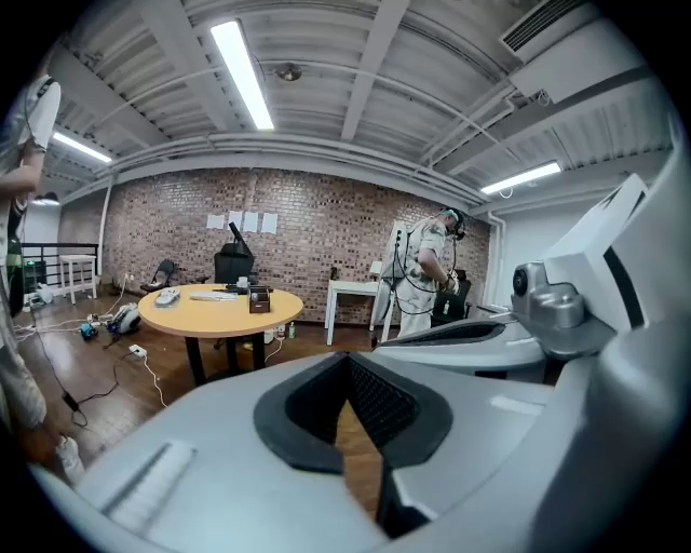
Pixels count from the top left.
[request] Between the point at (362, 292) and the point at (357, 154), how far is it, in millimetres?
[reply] Close to 1962 mm.
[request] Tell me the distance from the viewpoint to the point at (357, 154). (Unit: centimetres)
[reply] Approximately 206.1 cm.
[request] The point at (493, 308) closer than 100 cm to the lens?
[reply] no
